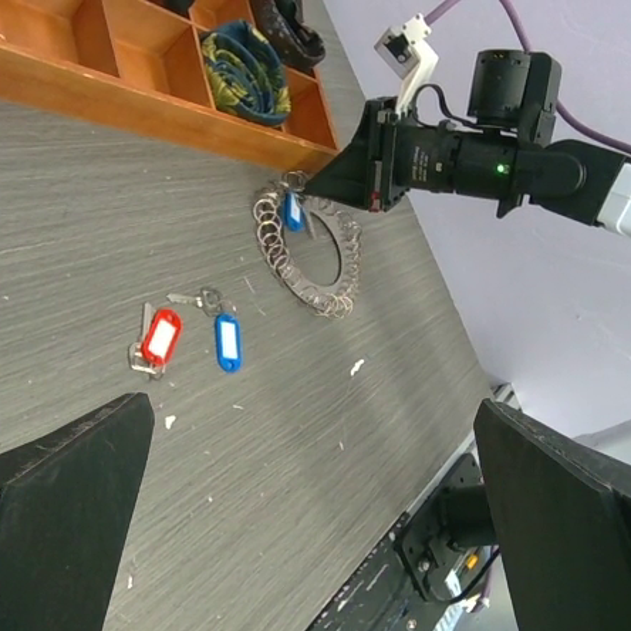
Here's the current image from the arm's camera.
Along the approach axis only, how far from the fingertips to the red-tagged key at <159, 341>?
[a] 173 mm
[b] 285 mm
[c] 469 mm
[a] 173 mm
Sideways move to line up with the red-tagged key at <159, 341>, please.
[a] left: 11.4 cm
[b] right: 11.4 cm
[a] left: 11.4 cm
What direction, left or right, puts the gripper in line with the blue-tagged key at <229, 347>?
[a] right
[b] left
[b] left
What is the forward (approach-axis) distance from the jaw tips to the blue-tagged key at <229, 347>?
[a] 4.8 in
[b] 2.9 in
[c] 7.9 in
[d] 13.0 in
[c] 7.9 in
